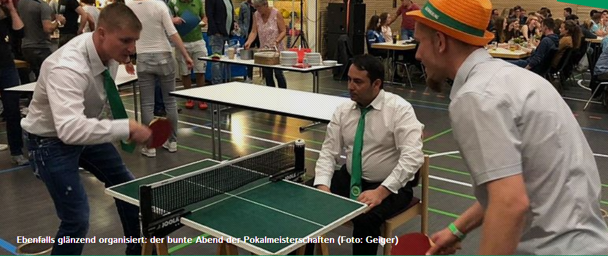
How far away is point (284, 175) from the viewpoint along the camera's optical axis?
10.6ft

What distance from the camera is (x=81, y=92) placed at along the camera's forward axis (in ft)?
9.42

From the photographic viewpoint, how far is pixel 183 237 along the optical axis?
4.37 m

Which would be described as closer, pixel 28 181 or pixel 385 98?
pixel 385 98

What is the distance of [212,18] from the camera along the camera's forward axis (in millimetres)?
9617

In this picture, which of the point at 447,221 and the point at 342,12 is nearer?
the point at 447,221

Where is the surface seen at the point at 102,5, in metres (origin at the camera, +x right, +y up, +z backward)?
(-4.73, 2.88, -13.14)

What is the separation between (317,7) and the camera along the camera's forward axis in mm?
15766

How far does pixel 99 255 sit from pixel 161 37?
3.02 meters

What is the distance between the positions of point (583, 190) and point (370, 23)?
1138 cm

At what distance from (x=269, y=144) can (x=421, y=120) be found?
8.58 feet

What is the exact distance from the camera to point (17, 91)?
5.80m

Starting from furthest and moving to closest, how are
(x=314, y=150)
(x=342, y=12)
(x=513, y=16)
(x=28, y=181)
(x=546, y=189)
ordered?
(x=513, y=16)
(x=342, y=12)
(x=314, y=150)
(x=28, y=181)
(x=546, y=189)

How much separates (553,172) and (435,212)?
3.29 m

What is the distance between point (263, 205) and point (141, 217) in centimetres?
59

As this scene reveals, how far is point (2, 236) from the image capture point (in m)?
4.32

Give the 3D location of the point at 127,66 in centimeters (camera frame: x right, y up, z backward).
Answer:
(-187, 65, -593)

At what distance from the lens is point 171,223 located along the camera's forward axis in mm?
2652

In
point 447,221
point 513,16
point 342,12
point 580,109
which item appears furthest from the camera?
point 513,16

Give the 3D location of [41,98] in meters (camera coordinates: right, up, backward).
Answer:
(-1.39, 0.16, -2.96)

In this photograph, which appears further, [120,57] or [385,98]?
[385,98]

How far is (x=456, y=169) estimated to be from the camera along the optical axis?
19.8 feet

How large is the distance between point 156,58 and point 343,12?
775 cm
